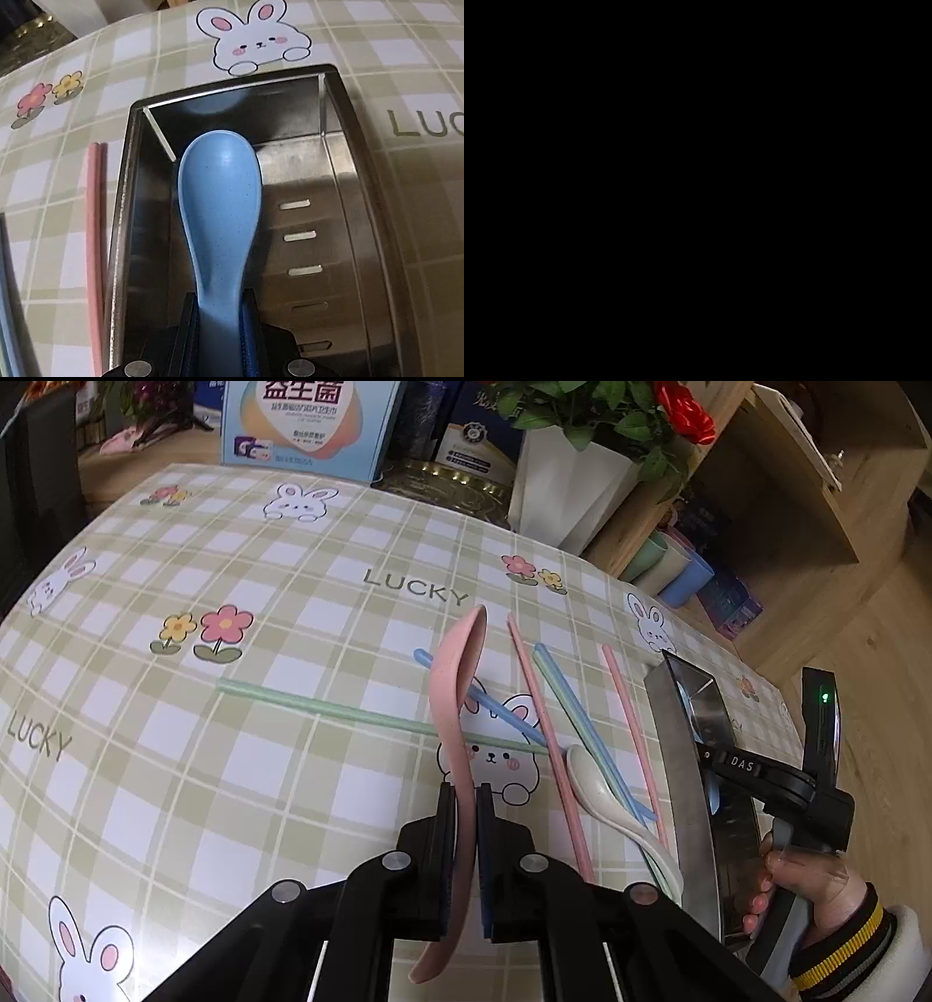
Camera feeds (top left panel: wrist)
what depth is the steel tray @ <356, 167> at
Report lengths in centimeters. 11.2 centimetres
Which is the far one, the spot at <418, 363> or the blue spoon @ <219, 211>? the blue spoon @ <219, 211>
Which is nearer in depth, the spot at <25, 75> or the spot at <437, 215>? the spot at <437, 215>
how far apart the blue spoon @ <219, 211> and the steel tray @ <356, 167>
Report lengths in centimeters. 5.6 centimetres
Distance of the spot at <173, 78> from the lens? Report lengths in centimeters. 22.4 centimetres
